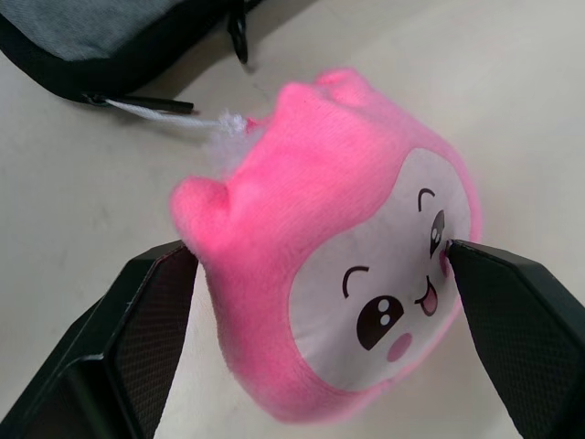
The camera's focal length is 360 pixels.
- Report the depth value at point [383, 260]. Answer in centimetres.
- The camera is 9 cm from point [383, 260].
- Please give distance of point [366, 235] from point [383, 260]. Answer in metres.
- Best guess: 0.01 m.
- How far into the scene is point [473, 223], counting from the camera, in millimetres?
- Somewhere near 122 mm.
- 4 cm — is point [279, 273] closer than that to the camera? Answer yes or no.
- no
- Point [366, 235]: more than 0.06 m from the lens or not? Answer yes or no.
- yes
